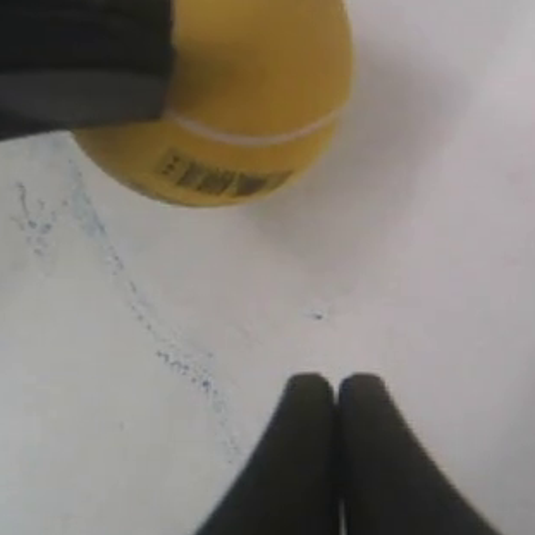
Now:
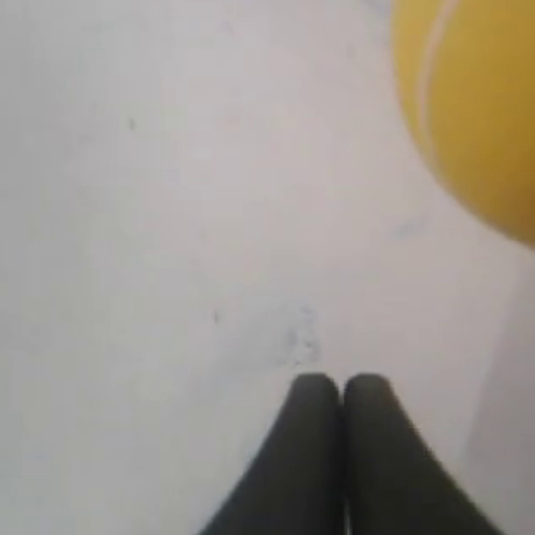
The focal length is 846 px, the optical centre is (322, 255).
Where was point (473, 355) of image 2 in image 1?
[0, 361]
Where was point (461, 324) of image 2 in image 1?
out of view
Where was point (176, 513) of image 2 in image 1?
out of view
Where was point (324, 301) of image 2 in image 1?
out of view
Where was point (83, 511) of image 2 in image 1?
out of view
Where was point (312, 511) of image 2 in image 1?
on the gripper
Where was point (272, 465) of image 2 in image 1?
on the gripper
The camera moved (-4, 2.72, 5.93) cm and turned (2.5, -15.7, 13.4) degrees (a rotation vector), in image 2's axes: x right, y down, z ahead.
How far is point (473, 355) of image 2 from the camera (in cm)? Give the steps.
Same point in image 1: (0, 361)
Lens distortion: small
Corrected for the turn = (0, 361) rotated by (-2.5, 15.7, -13.4) degrees = (278, 433)
Disparity in x = 278 - 473 = -195 px
Pixels from centre = 278 - 322 = -44 px
Depth = (focal length * move right - pixels from centre * move ahead) / disparity = (846 * (-4) - (-44) * 5.93) / (-195) = (-3384 - (-260.92)) / (-195) = -3123.08 / (-195) = 16.0 cm
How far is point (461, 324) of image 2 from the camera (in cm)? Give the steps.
Same point in image 1: out of view, so can't triangulate
Depth ≈ 16.3 cm
